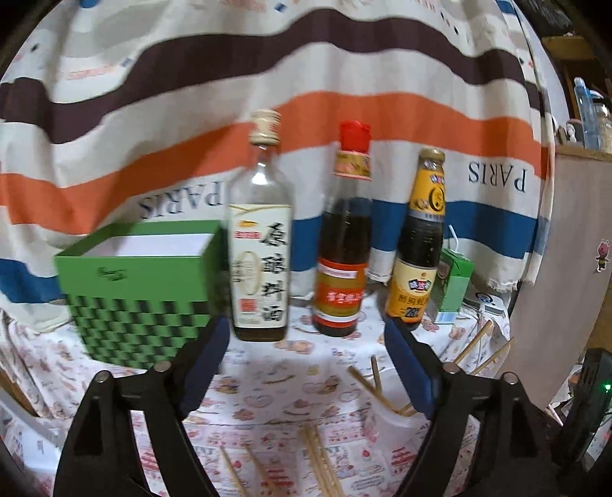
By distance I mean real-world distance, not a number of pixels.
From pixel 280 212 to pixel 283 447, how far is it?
30.8cm

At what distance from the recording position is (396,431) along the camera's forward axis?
21.1cm

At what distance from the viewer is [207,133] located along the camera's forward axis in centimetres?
24.0

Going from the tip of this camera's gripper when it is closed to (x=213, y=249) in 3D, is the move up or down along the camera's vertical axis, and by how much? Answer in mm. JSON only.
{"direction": "up", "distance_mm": 40}

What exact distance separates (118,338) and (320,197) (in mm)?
266

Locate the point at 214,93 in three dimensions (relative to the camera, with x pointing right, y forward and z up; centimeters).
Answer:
(-10.5, 21.0, 18.7)

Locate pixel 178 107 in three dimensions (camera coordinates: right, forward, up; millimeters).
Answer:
(-135, 186, 157)

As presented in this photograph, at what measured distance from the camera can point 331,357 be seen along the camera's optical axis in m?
0.26

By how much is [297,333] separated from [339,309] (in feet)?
0.21

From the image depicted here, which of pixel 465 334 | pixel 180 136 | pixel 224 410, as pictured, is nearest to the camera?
pixel 180 136

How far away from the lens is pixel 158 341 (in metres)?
0.18

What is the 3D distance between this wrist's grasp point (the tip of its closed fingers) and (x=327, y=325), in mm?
163

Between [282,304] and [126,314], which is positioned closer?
[126,314]

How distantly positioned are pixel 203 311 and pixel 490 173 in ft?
1.38

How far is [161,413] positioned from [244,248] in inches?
7.29

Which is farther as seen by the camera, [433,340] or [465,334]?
[465,334]

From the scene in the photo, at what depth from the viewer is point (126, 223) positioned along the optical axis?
25.6 centimetres

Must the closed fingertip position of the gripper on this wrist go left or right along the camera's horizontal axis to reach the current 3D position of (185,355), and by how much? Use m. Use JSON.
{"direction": "left", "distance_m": 0.046}

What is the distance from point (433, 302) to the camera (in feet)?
1.08

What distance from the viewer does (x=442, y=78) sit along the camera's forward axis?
208 millimetres

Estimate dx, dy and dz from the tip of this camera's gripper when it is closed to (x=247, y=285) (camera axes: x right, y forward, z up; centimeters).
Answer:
(-6.0, 10.9, 0.3)

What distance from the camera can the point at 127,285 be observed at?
0.16 meters

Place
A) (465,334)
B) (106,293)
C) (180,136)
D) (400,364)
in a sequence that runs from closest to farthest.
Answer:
(400,364)
(106,293)
(180,136)
(465,334)

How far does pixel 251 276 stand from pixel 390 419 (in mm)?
230

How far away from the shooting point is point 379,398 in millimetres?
208

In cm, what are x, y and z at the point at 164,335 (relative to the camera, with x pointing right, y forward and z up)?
(-12.9, 18.0, -7.3)

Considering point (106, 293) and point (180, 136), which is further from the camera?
point (180, 136)
